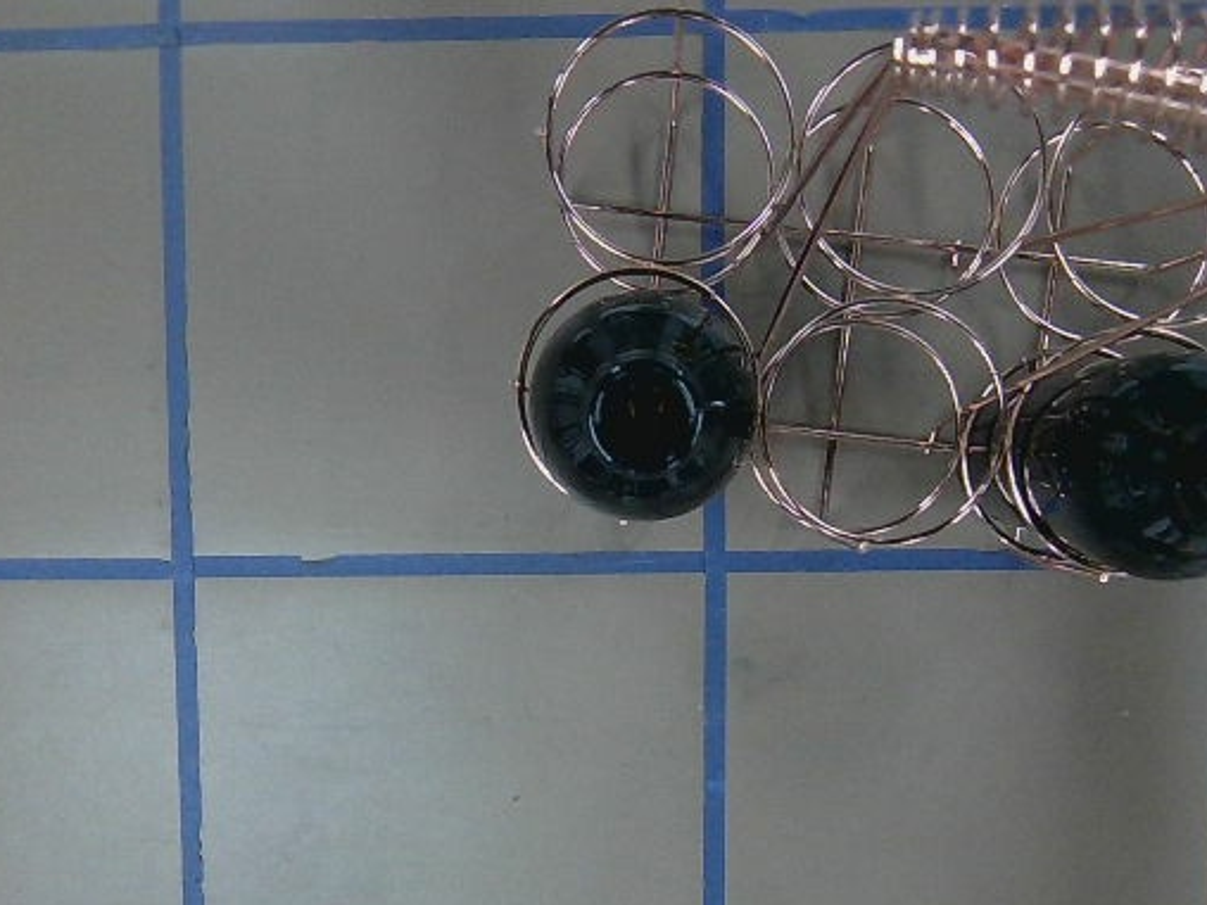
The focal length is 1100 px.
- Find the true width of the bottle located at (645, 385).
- About 0.069 metres
